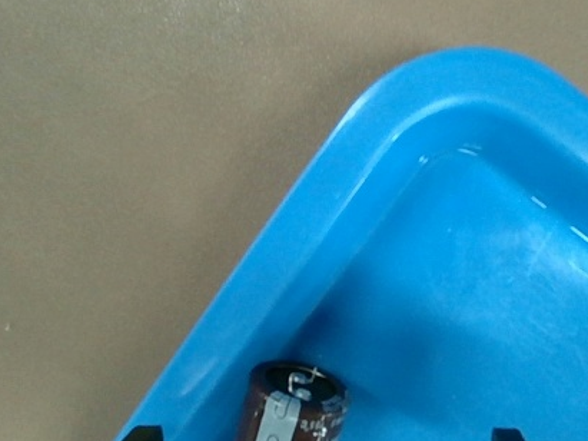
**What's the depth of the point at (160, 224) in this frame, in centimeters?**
I'd estimate 18.0 cm.

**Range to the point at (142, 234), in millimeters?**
181 mm.

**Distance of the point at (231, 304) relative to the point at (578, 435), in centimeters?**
Approximately 11.4 cm.

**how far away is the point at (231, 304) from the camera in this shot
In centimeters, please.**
That's 14.6 cm.

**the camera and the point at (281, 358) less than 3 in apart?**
No

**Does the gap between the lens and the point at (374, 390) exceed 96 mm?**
Yes

